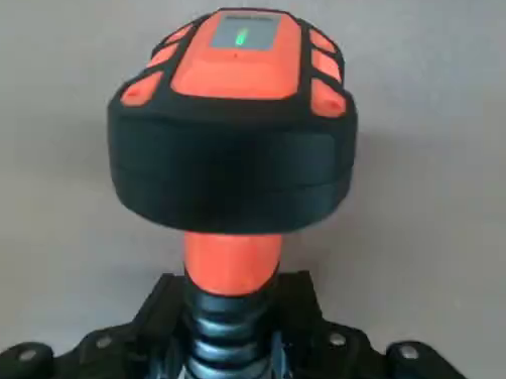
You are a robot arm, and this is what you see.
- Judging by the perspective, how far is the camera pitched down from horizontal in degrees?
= 77
